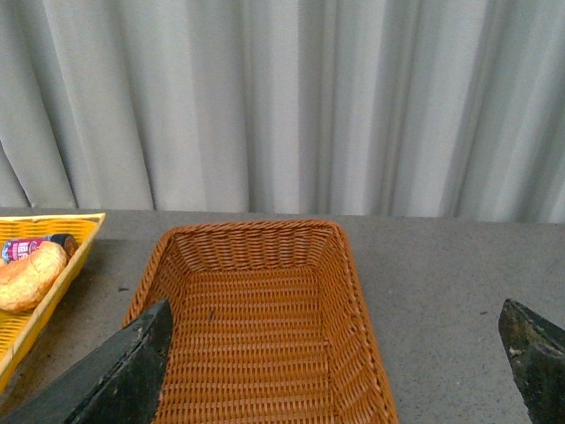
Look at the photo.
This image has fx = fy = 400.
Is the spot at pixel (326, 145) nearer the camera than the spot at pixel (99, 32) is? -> no
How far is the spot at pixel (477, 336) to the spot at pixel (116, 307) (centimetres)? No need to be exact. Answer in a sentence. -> distance from the spot at pixel (477, 336) to the spot at pixel (116, 307) is roughly 45 centimeters
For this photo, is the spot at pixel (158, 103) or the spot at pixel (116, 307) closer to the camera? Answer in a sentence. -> Between the spot at pixel (158, 103) and the spot at pixel (116, 307), the one that comes first in depth is the spot at pixel (116, 307).
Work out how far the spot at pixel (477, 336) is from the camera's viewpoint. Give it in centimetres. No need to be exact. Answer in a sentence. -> The spot at pixel (477, 336) has a depth from the camera of 45 centimeters.
